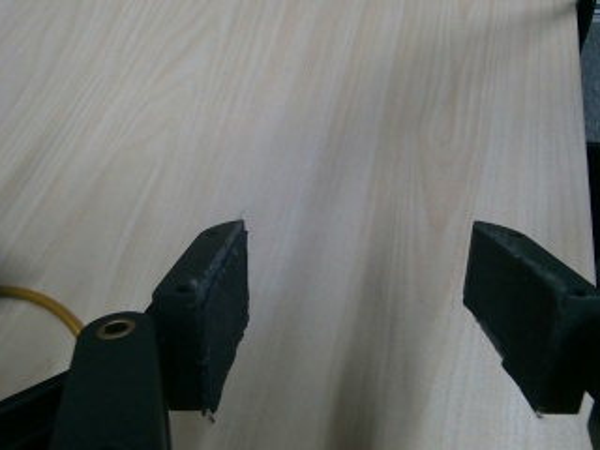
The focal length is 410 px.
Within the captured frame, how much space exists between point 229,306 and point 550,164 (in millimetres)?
187

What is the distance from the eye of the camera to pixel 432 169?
20.8 cm

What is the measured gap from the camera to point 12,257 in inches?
8.78

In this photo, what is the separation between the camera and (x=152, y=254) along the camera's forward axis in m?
0.21

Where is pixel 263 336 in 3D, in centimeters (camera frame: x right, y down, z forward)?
(-1.6, 5.0, 18.2)

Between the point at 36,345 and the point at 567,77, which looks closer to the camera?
the point at 36,345

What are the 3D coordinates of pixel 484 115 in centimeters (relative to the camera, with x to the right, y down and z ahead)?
(10.2, -6.1, 21.8)

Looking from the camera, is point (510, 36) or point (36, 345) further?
point (510, 36)

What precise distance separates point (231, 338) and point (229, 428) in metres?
0.10

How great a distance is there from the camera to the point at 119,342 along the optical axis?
0.07 m

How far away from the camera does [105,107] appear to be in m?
0.27

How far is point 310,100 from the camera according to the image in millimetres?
241

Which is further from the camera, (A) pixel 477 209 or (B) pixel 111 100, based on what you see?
(B) pixel 111 100

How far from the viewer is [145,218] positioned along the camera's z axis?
22.1 cm

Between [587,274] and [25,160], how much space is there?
0.31 m

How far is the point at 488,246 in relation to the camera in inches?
3.62

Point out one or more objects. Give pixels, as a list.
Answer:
- orange cable (15,293)

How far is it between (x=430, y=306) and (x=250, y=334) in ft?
0.27
